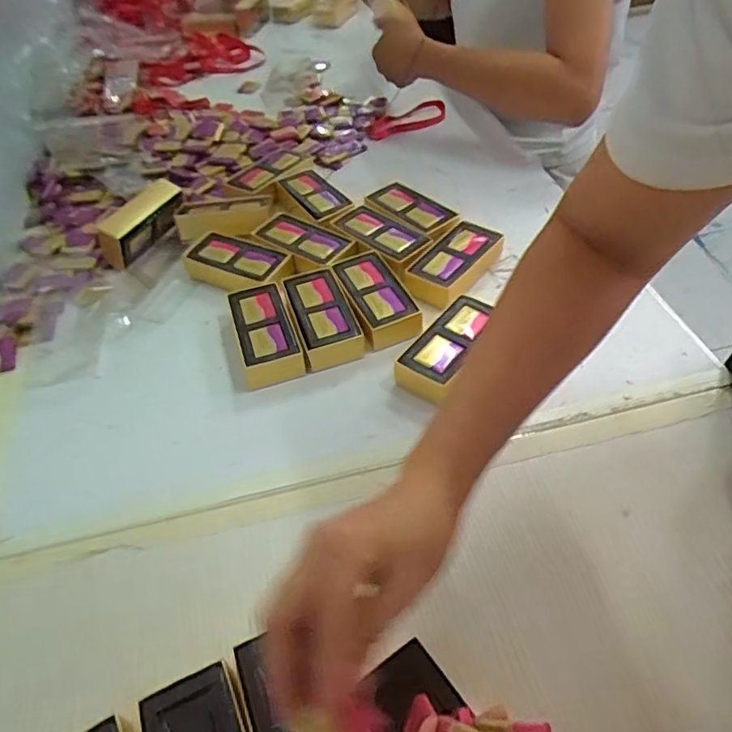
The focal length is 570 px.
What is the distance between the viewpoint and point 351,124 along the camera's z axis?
2.908 feet

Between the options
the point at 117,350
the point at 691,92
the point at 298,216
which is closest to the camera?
the point at 691,92

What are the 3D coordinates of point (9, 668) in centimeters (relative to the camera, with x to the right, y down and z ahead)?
(-24.1, 20.4, 38.2)

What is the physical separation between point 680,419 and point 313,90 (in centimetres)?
80.7

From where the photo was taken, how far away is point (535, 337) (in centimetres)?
32.7

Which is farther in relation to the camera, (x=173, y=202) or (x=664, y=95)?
(x=173, y=202)

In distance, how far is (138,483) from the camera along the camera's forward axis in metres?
0.475

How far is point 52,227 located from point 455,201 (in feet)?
1.732

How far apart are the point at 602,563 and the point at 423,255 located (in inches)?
13.76

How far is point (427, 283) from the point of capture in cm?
58.2

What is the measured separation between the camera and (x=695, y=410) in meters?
0.489

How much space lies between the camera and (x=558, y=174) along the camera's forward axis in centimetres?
101.6

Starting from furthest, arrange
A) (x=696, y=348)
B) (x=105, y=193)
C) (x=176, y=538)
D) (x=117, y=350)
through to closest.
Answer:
(x=105, y=193), (x=117, y=350), (x=696, y=348), (x=176, y=538)

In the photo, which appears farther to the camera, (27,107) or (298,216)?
(27,107)

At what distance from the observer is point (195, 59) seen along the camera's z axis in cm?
112.4

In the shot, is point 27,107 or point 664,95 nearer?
point 664,95

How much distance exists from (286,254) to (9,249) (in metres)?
0.357

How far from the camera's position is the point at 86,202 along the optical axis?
0.789 metres

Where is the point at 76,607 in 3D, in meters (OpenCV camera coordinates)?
(-0.209, 0.174, 0.408)

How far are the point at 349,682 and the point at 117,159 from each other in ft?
2.670

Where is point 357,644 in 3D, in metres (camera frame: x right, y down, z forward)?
(-0.004, 0.120, 0.243)

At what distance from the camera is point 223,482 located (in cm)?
47.1

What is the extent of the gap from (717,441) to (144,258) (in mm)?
627
